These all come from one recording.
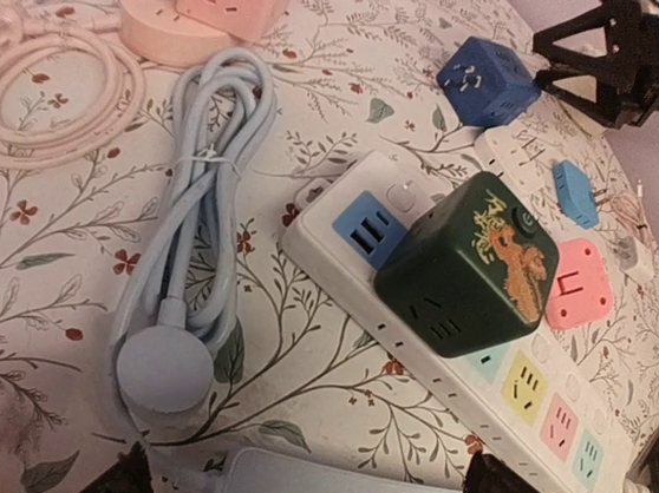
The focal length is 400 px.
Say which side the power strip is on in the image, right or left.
Right
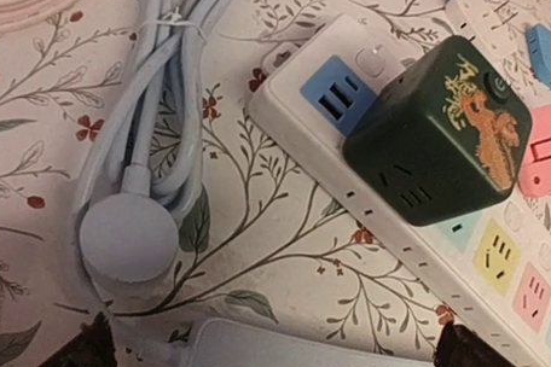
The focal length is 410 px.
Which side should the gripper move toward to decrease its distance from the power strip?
Right
